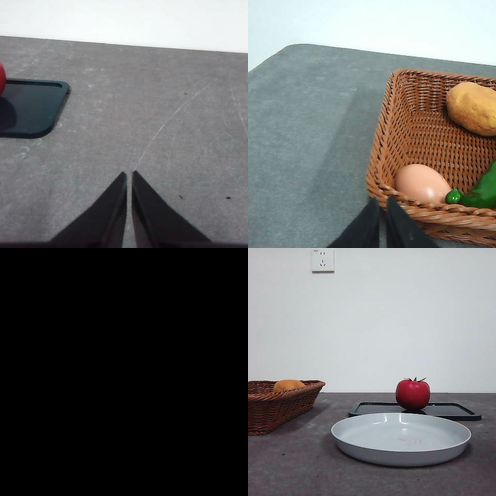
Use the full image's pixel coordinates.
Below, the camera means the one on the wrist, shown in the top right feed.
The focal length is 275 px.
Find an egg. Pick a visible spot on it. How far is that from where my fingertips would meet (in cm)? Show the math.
Where the fingertips would meet: pixel (385, 205), depth ≈ 12.3 cm
Egg: pixel (422, 182), depth ≈ 24.1 cm
Forward = object depth - fingertip depth = 24.1 - 12.3 = 11.8 cm
Right of the fingertips ≈ 3.4 cm
Down from the fingertips ≈ 0.9 cm
Distance = sqrt(forward^2 + right^2 + down^2) = sqrt(11.8^2 + 3.4^2 + 0.9^2) = 12.3 cm
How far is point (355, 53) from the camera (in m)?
0.692
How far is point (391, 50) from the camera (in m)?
0.703
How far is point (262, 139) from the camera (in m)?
0.352
